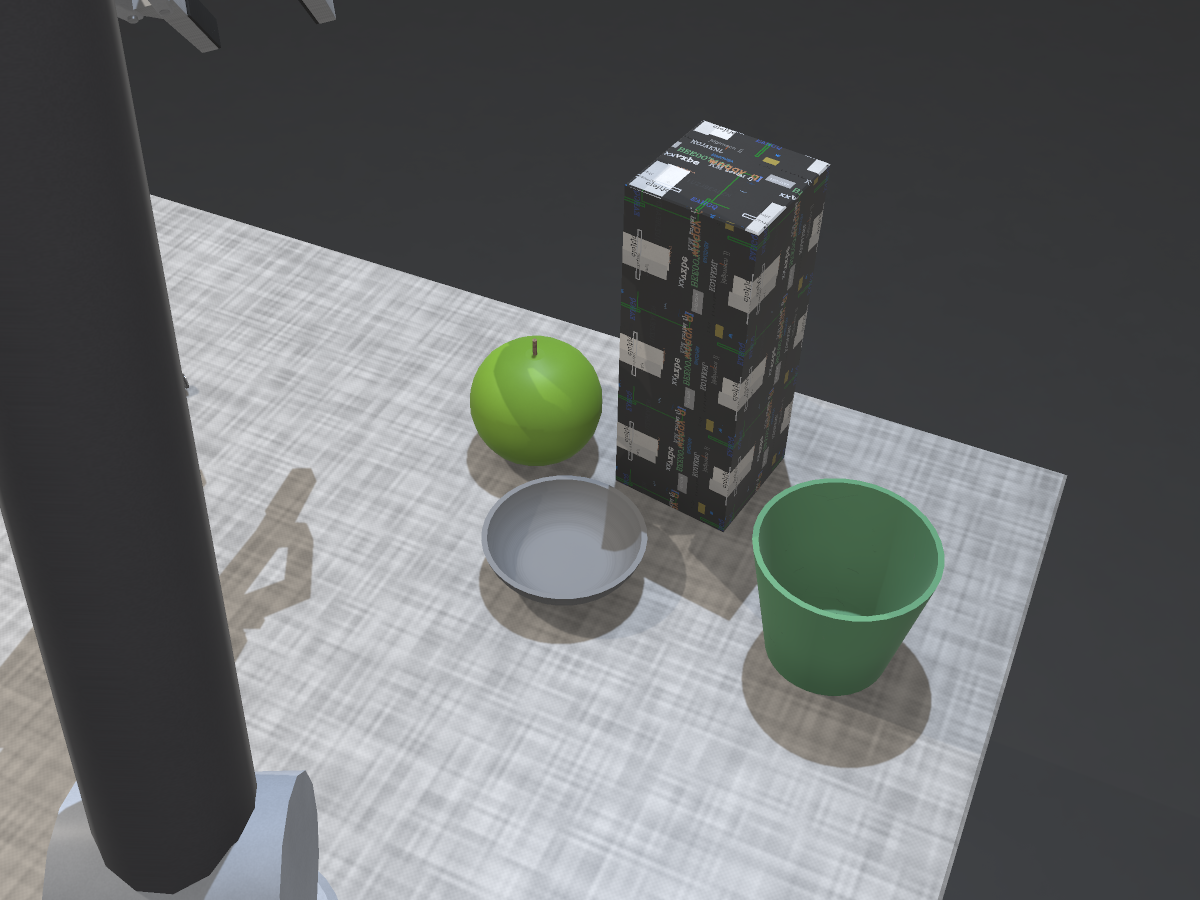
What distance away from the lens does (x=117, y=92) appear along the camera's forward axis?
0.322 m

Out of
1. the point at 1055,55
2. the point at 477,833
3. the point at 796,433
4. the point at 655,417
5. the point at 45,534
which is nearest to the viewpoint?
the point at 45,534

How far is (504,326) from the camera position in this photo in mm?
851

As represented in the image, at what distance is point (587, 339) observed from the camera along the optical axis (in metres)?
0.843

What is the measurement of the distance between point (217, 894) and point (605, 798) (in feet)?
0.695

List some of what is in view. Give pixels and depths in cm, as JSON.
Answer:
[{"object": "bowl", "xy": [564, 539], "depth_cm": 71.2}]

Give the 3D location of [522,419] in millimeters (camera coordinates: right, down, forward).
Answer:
(-42, -17, 711)

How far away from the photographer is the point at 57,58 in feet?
0.993

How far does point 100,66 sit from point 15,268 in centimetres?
5.4

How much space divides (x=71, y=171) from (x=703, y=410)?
40.4 cm

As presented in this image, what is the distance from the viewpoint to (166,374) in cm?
36.1

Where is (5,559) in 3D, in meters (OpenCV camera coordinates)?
(-0.321, 0.059, 0.702)

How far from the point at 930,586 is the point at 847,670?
0.060 meters

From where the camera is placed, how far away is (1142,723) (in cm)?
144.3

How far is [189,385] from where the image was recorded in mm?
805

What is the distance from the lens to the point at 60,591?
371mm

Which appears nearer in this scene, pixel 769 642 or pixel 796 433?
pixel 769 642

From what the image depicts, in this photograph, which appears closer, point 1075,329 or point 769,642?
point 769,642
